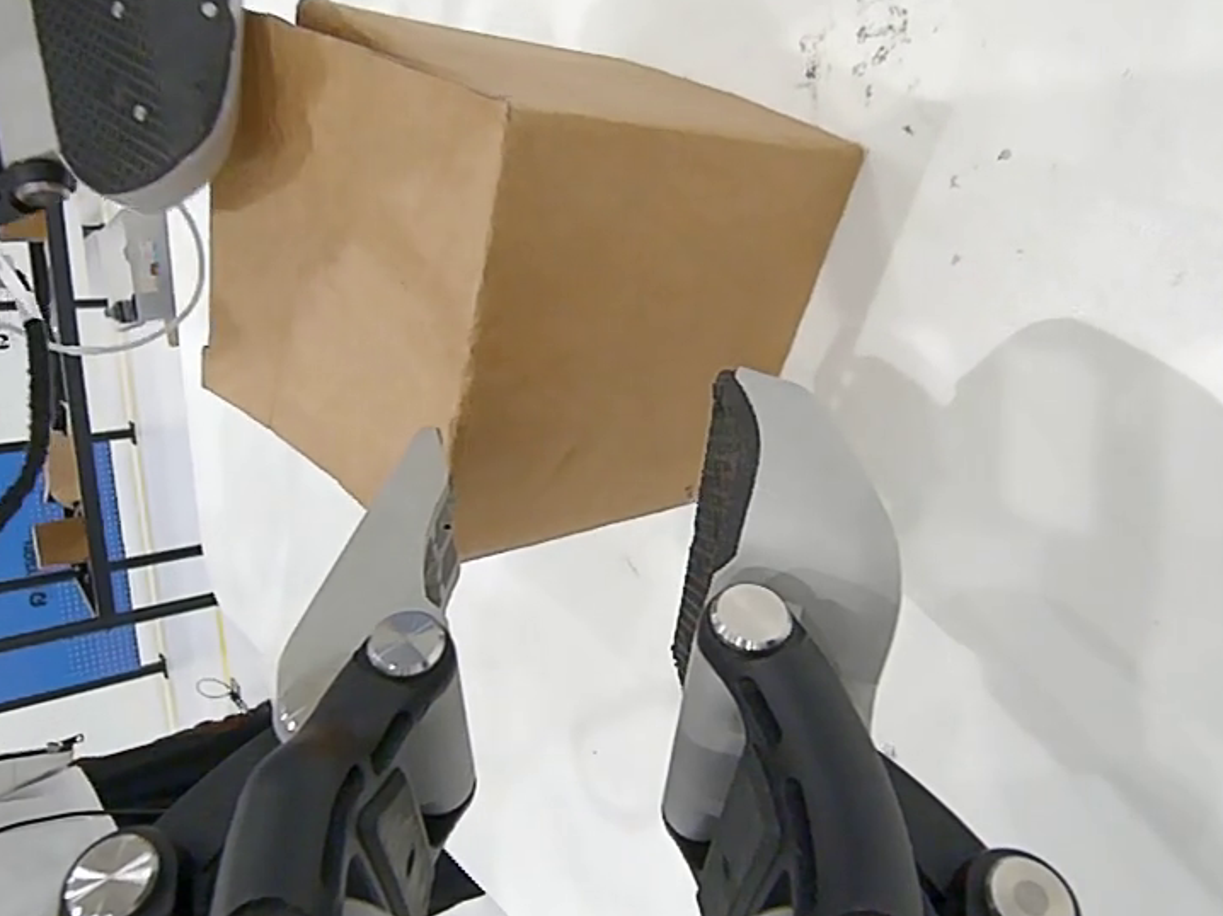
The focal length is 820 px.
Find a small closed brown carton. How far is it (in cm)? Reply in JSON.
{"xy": [581, 269], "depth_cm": 12.6}
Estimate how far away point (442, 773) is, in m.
0.090
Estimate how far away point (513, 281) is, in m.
0.119
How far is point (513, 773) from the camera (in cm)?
29.1
